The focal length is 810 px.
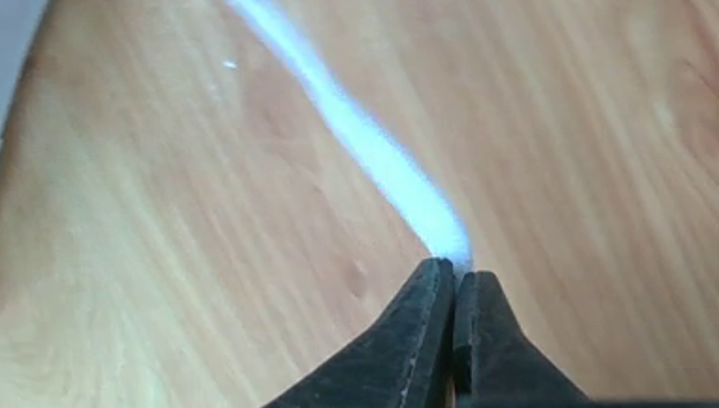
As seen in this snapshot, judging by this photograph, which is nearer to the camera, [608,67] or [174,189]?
[608,67]

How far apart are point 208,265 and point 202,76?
0.162 feet

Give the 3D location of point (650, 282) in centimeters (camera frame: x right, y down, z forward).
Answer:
(7.3, 2.0, 19.6)

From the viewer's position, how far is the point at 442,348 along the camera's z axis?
0.107m

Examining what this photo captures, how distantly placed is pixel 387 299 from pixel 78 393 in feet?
0.300

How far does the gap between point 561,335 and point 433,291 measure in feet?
0.282

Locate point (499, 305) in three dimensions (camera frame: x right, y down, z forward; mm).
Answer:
(21, 15, 120)

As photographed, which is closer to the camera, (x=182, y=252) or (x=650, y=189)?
(x=650, y=189)

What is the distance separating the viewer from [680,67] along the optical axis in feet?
0.613

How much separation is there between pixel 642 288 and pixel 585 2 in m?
0.072

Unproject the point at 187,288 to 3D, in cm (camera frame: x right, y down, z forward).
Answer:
(-4.4, 2.2, 22.6)

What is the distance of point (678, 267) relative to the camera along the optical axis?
19.4cm

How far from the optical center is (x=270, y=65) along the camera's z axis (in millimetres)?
211

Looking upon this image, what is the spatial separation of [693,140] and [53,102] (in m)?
0.166

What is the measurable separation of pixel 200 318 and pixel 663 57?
138mm

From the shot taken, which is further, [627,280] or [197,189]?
[197,189]

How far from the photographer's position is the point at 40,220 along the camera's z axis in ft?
0.764

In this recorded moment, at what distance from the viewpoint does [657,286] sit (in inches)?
7.70

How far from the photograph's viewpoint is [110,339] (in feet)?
0.765

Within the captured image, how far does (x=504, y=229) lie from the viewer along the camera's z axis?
0.203 meters

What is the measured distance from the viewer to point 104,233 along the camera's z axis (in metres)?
0.229
